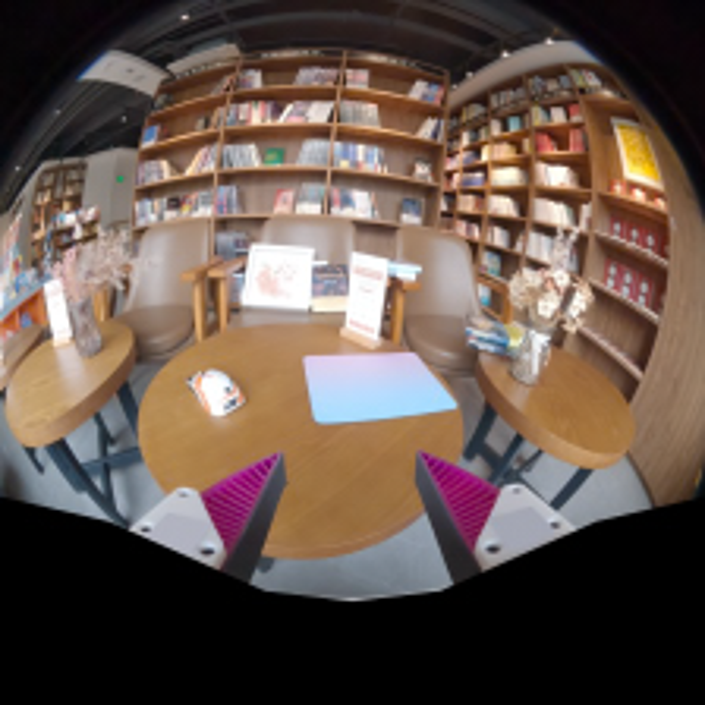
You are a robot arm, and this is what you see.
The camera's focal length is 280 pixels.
Distance from camera: which is greater, pixel (275,262) or pixel (417,162)?
pixel (417,162)

What distance separates pixel (388,470) from the camera? No need to be exact.
roughly 0.3 metres

i need the depth for pixel (495,294)
No need to be exact.
roughly 2.8 metres

What distance separates pixel (530,177) from the camera? No need to be exact.
roughly 1.8 metres

What's the camera depth reading for pixel (313,146)? No need to be exact.
roughly 1.5 metres

How far into the scene is pixel (231,461), counting from the camera? No need to be exact.
roughly 0.3 metres

